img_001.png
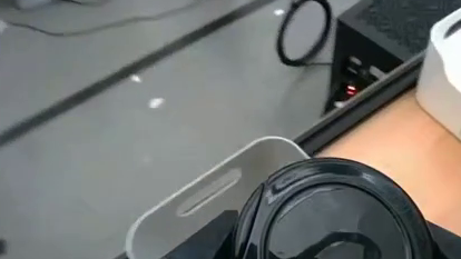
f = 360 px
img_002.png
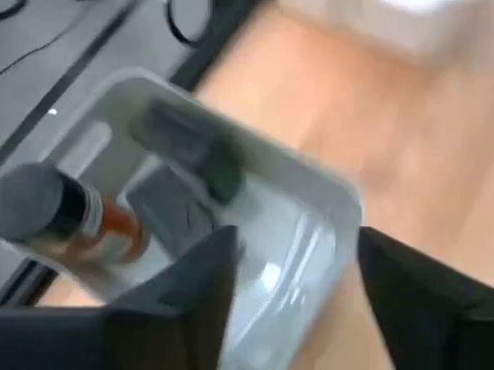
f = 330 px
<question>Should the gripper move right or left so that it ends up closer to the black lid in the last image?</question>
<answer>left</answer>
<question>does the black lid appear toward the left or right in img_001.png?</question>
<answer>right</answer>
